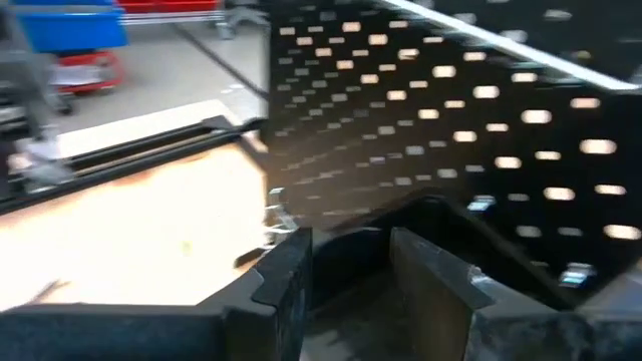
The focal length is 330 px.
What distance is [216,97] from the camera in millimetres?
2343

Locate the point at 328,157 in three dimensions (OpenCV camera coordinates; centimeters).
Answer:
(0.5, -2.1, 28.2)

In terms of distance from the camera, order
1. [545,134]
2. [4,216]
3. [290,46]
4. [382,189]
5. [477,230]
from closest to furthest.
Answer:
1. [545,134]
2. [477,230]
3. [382,189]
4. [290,46]
5. [4,216]

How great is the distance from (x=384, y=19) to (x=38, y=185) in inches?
22.48

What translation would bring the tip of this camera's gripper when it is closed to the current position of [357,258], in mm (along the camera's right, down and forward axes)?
(6, 18, 47)

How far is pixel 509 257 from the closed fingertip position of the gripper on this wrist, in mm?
94

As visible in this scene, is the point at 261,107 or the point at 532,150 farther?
the point at 261,107

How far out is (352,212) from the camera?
0.278 m

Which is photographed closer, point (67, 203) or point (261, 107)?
point (67, 203)

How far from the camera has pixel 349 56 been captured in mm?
223

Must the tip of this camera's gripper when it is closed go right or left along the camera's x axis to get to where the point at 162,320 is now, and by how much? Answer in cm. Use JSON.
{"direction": "left", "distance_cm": 2.8}

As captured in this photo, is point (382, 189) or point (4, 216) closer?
point (382, 189)

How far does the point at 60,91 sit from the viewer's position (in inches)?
78.96

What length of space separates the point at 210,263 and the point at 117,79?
8.121 feet

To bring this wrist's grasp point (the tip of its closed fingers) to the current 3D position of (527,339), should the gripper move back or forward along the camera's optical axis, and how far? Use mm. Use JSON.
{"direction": "back", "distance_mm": 64}

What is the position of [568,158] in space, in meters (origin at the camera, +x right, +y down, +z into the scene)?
(0.105, -0.010, 0.137)

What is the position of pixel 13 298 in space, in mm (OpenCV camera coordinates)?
(-370, 139, 387)

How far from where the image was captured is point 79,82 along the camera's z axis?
2.051m

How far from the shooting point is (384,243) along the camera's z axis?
16.2 cm

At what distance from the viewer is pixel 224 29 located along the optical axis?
331.8 cm

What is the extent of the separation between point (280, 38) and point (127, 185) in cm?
41.4

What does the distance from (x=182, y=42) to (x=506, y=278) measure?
3.499 m

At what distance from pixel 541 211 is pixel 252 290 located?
0.482 feet

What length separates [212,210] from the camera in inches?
20.72

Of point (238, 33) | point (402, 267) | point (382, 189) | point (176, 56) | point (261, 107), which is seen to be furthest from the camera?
point (238, 33)

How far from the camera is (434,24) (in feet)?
0.522

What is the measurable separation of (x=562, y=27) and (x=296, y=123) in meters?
0.217
